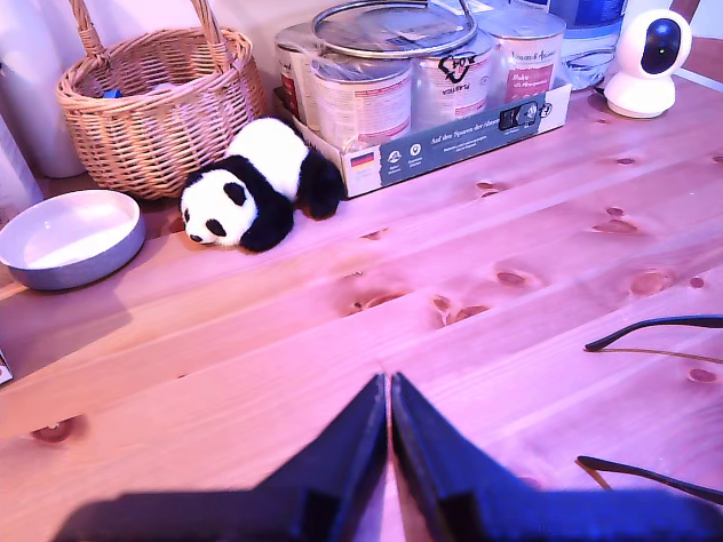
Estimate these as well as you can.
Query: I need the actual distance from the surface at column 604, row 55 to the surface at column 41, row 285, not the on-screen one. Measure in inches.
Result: 26.9 in
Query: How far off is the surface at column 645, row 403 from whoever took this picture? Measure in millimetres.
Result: 325 mm
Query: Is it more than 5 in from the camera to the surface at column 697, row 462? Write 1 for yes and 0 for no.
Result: 1
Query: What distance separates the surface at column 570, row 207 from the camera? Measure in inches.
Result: 18.7 in
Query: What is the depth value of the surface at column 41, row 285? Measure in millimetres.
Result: 448 mm
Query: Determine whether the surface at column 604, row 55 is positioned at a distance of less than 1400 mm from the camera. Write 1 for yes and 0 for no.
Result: 1
